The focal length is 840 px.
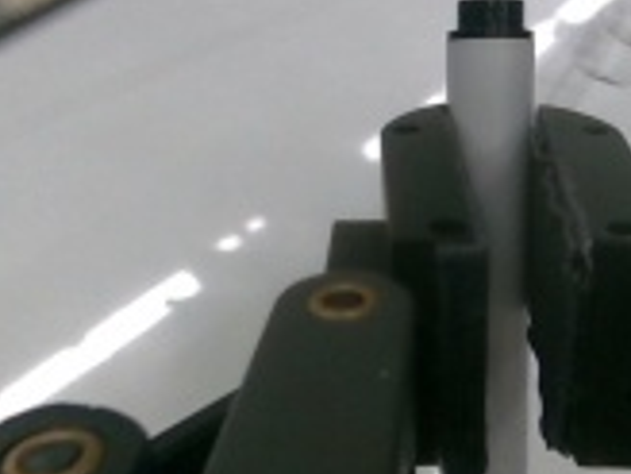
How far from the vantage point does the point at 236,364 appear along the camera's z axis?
16.4cm

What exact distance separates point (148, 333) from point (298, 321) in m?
0.091

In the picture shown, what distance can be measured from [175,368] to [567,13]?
0.110 m

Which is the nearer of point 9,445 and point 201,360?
point 9,445

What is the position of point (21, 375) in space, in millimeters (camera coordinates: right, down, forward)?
(-53, 25, 161)

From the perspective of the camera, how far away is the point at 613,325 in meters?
0.083

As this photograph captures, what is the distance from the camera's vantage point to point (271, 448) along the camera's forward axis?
63 millimetres

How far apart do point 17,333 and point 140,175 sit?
0.120ft

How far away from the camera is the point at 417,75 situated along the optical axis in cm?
17.3

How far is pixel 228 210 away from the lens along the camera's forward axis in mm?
167

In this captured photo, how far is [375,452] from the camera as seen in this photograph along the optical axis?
0.203ft

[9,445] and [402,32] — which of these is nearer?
[9,445]

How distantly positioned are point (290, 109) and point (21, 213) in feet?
0.177

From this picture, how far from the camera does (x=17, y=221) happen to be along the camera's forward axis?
0.539 ft

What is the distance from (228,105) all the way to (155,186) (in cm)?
2.1

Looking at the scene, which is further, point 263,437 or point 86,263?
point 86,263

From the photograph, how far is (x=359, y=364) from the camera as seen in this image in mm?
72

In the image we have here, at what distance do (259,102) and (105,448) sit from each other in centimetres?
11.1

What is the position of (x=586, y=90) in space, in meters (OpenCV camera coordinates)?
(0.059, -0.032, 0.175)

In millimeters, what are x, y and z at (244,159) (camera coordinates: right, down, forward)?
(-13, -15, 169)

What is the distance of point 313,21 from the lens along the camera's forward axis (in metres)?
0.173
